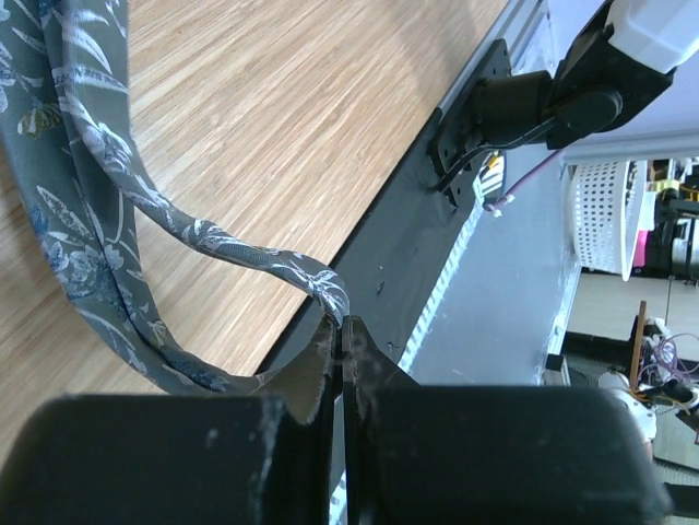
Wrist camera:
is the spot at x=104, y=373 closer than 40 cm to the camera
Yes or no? yes
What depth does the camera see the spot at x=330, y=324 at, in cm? Its depth is about 12.5 cm.
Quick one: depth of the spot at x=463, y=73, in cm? Looks like 39.5 cm.
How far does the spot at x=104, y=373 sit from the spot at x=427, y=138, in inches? They're about 11.2 in apart.
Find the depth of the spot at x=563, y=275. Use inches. That's 29.8 in.
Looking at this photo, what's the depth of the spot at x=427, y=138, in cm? About 35.1 cm from the camera.
